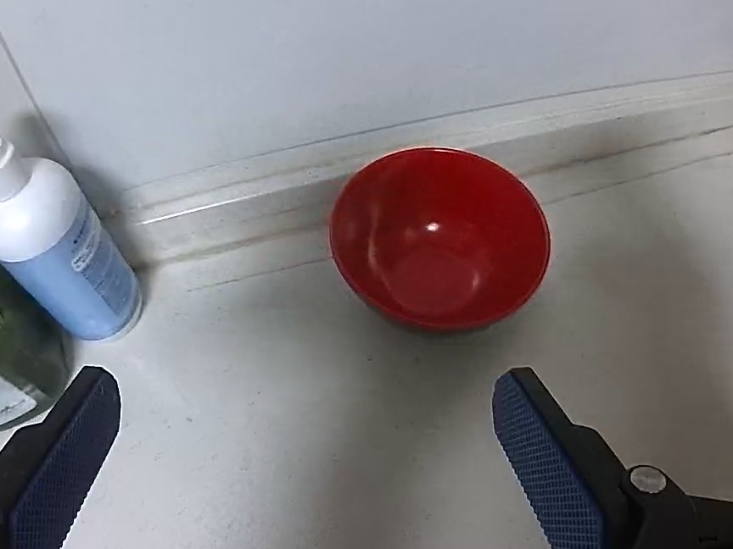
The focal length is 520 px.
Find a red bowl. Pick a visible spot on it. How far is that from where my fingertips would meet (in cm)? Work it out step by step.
Where the fingertips would meet: at (305, 367), depth ≈ 13.1 cm
Red bowl: at (441, 239), depth ≈ 32.0 cm
Forward = object depth - fingertip depth = 32.0 - 13.1 = 18.9 cm
Right of the fingertips ≈ 8.5 cm
Down from the fingertips ≈ -3.0 cm
Distance = √(forward² + right² + down²) = √(18.9² + 8.5² + (-3.0)²) = 20.9 cm
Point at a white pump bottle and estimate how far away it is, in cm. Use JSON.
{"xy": [36, 219], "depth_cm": 22.6}
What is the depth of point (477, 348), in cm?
29.4
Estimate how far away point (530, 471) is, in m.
0.087
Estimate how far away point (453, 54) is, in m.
0.288
